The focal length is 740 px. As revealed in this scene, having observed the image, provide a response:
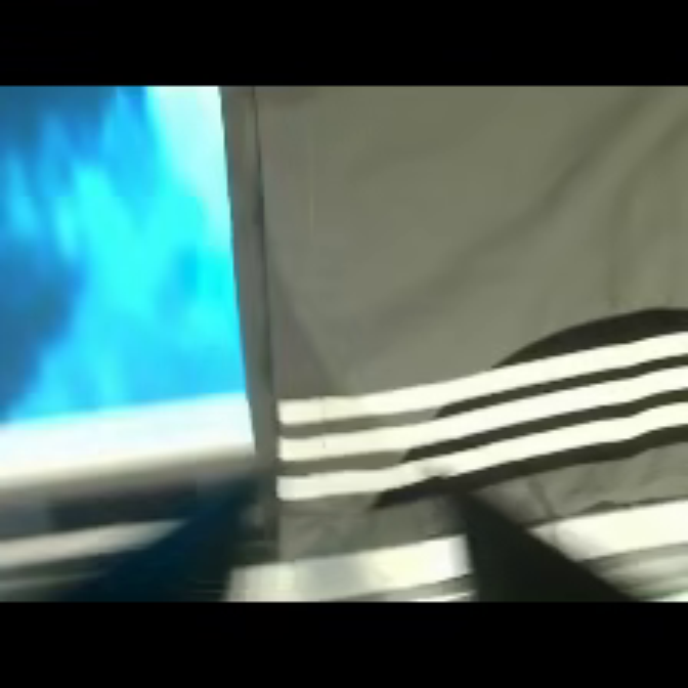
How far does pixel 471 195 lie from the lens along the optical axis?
282 mm

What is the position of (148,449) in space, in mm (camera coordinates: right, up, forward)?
(-75, -41, 321)

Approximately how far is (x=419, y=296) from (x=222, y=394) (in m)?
0.09

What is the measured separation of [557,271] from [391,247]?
0.227 ft

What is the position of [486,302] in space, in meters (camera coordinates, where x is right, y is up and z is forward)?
(0.067, 0.021, 0.301)

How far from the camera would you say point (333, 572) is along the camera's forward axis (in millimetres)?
344

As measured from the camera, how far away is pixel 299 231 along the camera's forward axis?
284 mm

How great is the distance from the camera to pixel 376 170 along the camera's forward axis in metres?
0.28

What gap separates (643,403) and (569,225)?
9.1 centimetres

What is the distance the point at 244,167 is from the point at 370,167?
4.7cm

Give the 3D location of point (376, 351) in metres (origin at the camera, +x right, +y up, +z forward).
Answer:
(0.022, 0.001, 0.307)

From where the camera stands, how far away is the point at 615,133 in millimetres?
279

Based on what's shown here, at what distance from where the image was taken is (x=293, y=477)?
328mm

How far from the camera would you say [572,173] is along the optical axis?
28.3cm

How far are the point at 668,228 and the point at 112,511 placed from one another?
26.4cm

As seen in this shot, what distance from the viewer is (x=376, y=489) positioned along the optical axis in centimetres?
33.2

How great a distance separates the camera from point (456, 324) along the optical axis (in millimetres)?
304

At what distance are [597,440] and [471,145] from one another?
145 mm
